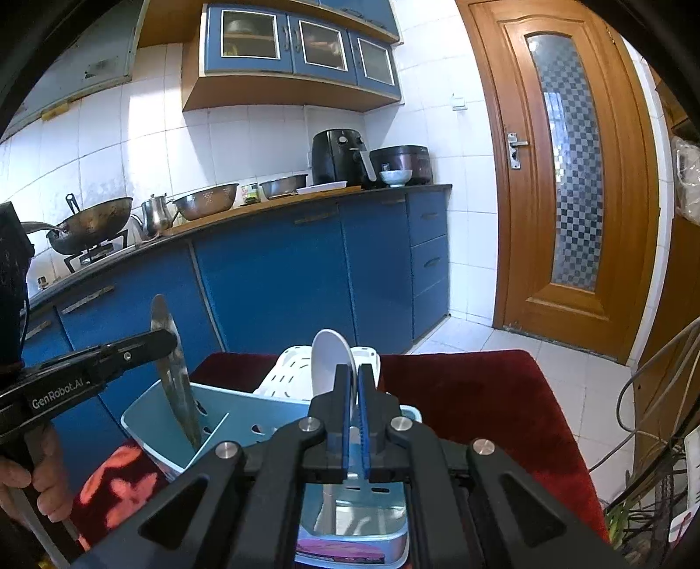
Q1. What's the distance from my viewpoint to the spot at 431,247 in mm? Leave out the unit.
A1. 1285

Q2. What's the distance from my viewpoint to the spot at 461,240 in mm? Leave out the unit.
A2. 1373

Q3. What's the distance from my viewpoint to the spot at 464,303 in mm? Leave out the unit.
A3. 1511

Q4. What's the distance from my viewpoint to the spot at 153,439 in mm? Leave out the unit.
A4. 146

